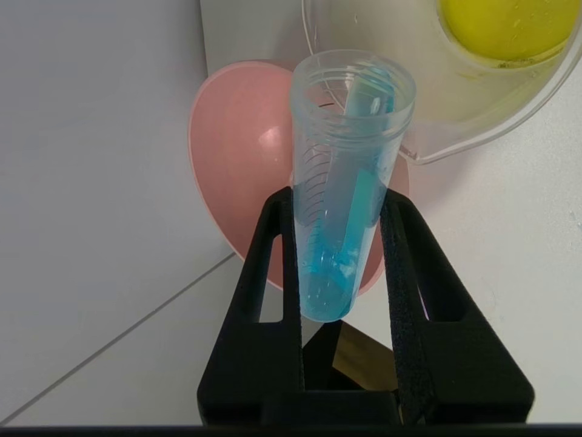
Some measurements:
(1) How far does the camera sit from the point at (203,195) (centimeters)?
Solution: 28.1 centimeters
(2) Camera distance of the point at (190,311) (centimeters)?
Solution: 44.4 centimeters
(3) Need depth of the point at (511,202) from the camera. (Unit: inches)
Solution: 8.8 inches
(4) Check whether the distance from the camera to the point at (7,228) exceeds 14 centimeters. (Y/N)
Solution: Y
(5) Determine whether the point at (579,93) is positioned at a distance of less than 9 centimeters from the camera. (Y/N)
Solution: N
